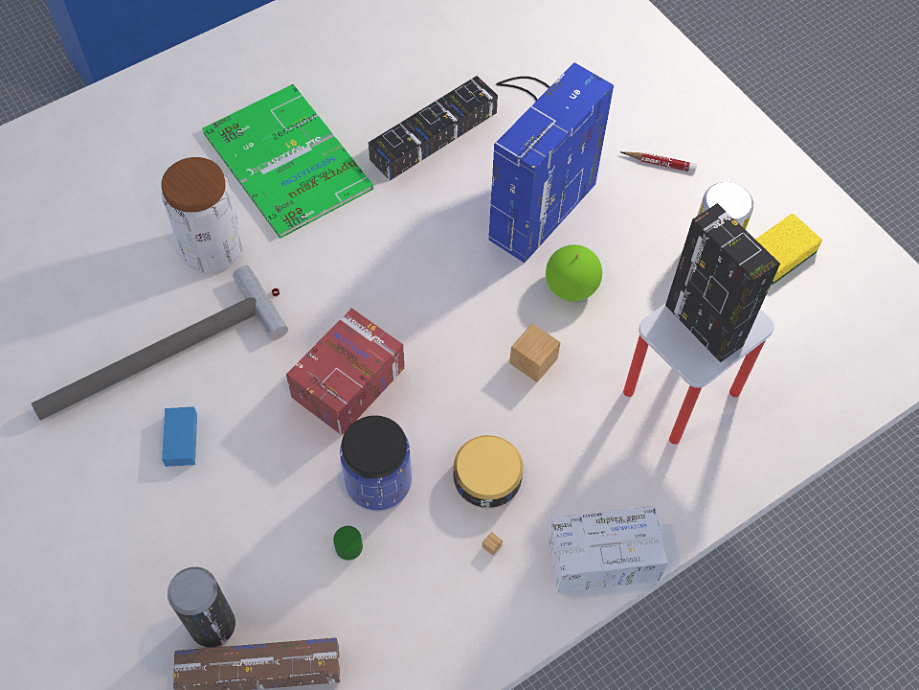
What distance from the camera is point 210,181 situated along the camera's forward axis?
4.910 feet

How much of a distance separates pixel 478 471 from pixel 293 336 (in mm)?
319

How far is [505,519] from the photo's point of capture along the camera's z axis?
1.44 m

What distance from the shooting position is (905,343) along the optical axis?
1569 mm

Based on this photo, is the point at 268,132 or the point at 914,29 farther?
the point at 914,29

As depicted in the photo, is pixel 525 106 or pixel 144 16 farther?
pixel 144 16

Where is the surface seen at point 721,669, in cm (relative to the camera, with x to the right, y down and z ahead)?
(46.4, 57.5, 210.0)

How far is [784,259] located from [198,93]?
88.4cm

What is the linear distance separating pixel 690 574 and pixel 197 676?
1.13 meters

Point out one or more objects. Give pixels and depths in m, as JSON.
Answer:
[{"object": "box", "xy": [607, 549], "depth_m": 1.357}, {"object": "can", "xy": [487, 471], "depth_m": 1.434}]

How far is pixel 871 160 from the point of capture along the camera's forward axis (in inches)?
104.92

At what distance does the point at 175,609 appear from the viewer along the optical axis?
1.25 metres

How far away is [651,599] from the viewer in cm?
216.0

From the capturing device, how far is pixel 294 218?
1.64 meters

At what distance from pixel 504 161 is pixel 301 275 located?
331mm

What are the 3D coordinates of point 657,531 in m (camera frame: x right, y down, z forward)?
(0.229, 0.215, 1.368)

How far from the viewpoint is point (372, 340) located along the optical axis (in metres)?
1.49

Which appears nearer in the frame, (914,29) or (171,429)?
(171,429)
